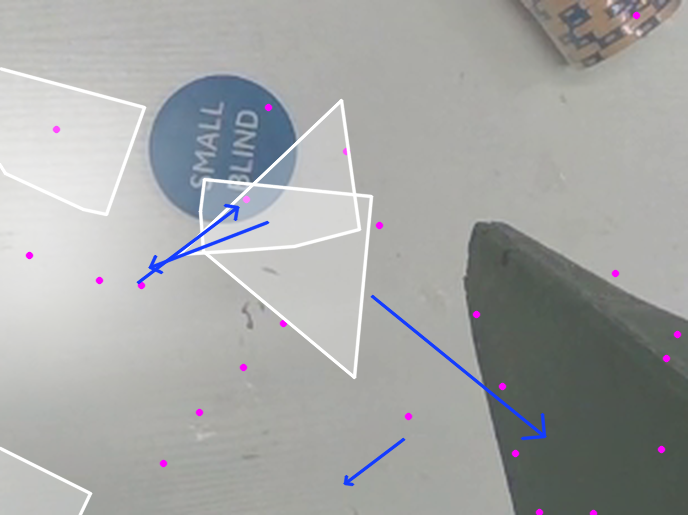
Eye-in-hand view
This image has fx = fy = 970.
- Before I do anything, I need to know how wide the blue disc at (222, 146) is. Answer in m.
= 0.049
